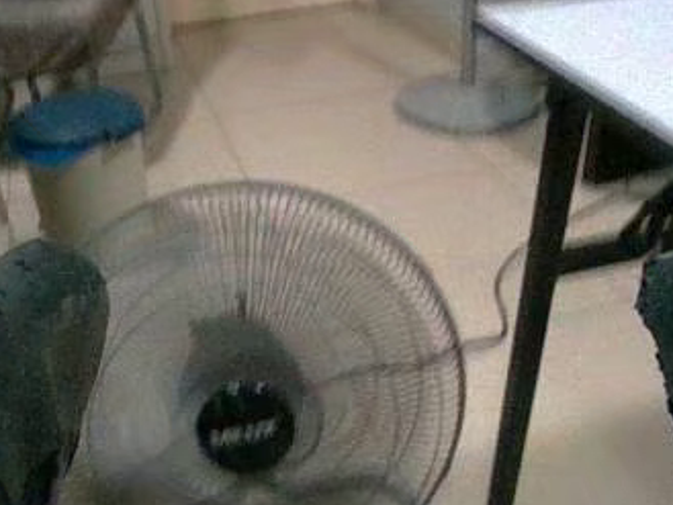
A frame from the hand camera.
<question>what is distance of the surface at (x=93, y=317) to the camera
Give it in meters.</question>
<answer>0.095 meters</answer>
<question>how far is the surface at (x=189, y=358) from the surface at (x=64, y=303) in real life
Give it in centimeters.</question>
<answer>74.6 centimeters</answer>
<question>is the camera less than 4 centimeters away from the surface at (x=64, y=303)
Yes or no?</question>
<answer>No</answer>
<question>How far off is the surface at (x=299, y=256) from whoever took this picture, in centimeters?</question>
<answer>80.6 centimeters</answer>
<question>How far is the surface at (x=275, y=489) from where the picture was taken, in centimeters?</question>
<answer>85.9 centimeters</answer>
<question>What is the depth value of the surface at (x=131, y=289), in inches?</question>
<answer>31.3 inches</answer>
